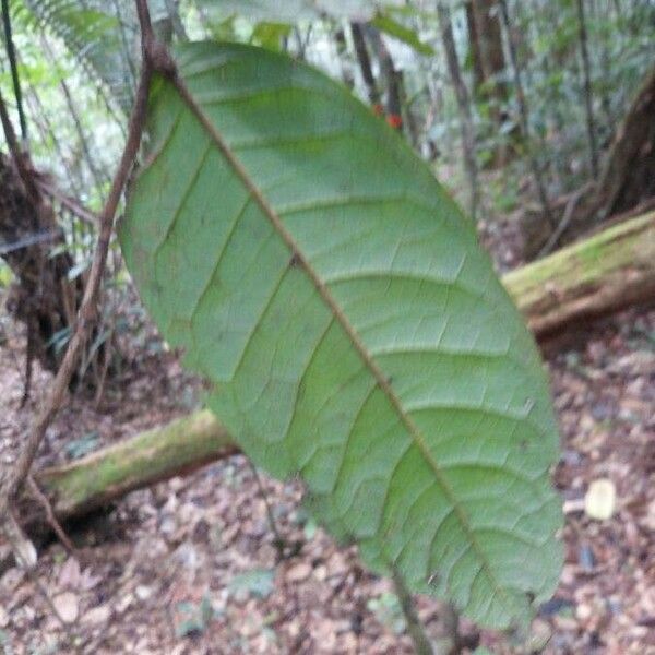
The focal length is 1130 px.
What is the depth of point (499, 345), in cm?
167.6
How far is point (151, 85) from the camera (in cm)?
162.0
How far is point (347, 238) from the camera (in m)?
1.655
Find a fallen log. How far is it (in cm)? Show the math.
Position in the image: (129, 466)
Edges: (20, 508), (225, 429)
Size in pixels = sqrt((225 - 20)^2 + (508 - 429)^2) = 220 px
True size ≈ 76.8 cm
Depth = focal length * true size / size in pixels = 1130 * 76.8 / 220 = 394.5 cm
